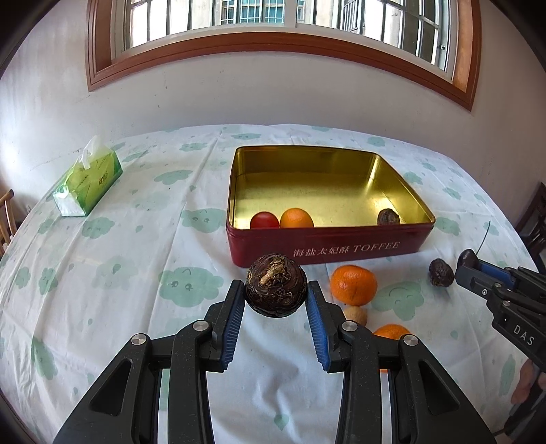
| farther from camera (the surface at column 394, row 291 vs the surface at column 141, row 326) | The surface at column 394, row 291. |
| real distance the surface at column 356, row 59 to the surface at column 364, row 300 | 67.4 cm. |
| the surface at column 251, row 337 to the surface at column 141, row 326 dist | 10.2 cm. |
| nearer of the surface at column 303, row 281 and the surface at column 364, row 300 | The surface at column 303, row 281. |
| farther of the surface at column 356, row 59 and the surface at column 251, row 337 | The surface at column 356, row 59. |
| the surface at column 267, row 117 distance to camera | 60.4 cm. |
